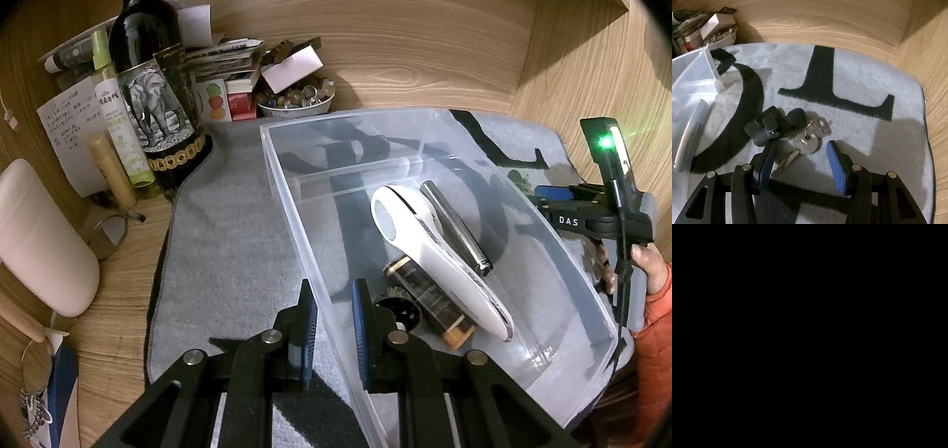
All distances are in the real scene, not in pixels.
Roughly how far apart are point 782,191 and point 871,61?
9.68 inches

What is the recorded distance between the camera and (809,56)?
21.0cm

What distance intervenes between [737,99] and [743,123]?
0.041m

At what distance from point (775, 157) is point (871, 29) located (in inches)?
12.40

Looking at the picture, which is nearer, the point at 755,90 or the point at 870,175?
the point at 870,175

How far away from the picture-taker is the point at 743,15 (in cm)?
21.5

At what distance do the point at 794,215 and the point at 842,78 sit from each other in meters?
0.187

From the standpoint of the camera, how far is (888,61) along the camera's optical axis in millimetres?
266

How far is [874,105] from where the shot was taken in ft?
0.528

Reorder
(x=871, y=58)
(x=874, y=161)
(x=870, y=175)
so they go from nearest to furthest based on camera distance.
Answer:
(x=870, y=175)
(x=874, y=161)
(x=871, y=58)

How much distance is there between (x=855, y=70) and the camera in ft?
0.638

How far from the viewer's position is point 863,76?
18.8cm

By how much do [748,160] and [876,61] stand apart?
0.261 m

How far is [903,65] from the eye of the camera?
218 mm

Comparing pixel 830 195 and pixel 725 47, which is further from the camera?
pixel 725 47

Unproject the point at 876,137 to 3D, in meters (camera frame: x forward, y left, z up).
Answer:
(0.133, -0.081, -0.030)

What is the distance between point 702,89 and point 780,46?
0.572 ft

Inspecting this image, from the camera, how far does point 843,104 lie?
0.157 m

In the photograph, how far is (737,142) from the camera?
4.56 inches

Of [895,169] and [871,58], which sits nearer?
[895,169]

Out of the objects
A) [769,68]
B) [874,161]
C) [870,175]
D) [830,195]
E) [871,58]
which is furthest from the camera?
[871,58]

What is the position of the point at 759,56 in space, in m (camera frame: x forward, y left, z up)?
(0.208, 0.095, 0.109)

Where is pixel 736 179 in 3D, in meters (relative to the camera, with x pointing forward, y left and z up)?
(0.058, 0.043, -0.041)
